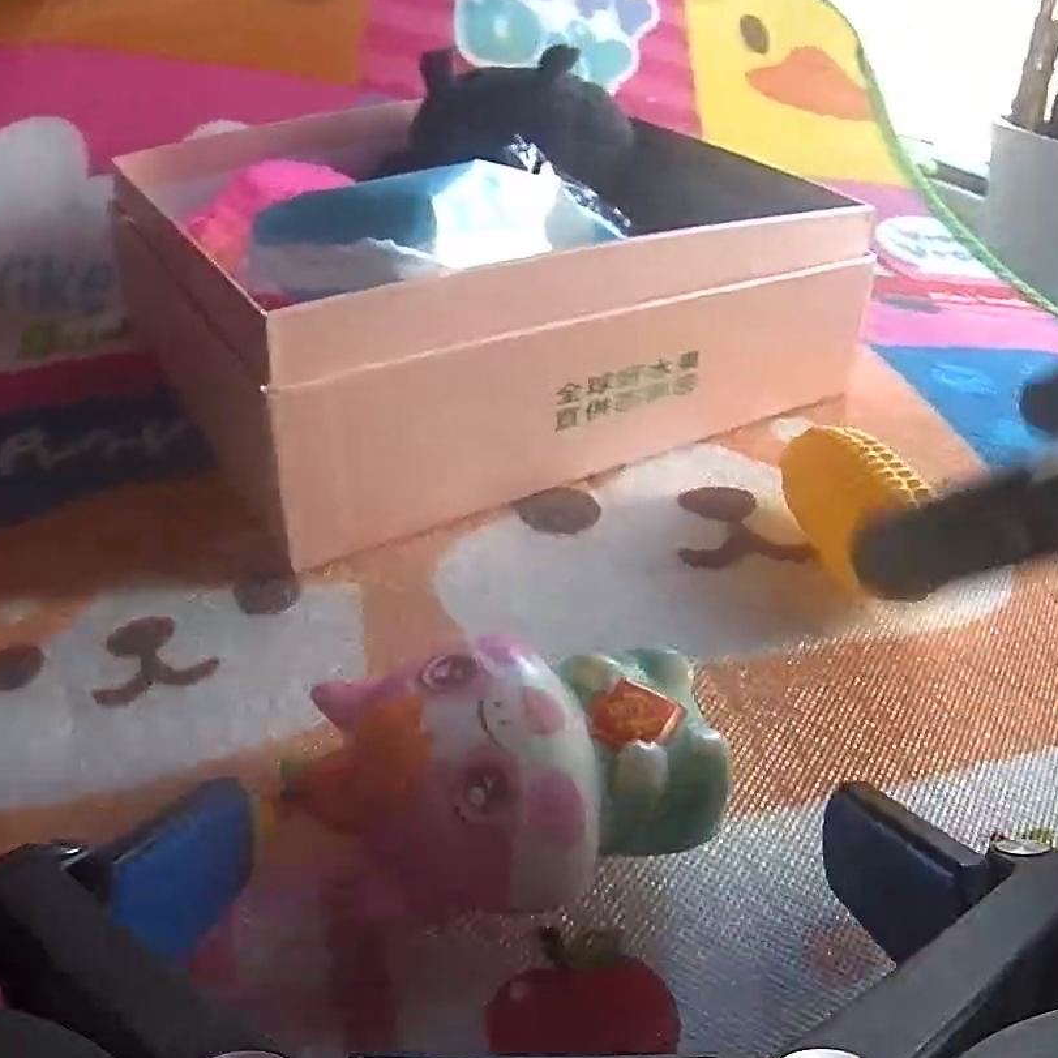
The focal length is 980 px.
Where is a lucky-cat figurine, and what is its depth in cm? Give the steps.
Location: (483, 769)
Edge pixels: (505, 910), (511, 641)
Size in pixels = √((511 - 505)² + (910 - 641)²) = 269 px
Actual size ≈ 4.0 cm
Distance = focal length × actual size / size in pixels = 980 × 4.0 / 269 = 14.6 cm
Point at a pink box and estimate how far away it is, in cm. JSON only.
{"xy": [375, 415], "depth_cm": 22.1}
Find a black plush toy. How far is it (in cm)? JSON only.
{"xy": [468, 115], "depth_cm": 32.7}
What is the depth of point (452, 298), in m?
0.216
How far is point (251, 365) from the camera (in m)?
0.210
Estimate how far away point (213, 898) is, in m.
0.123
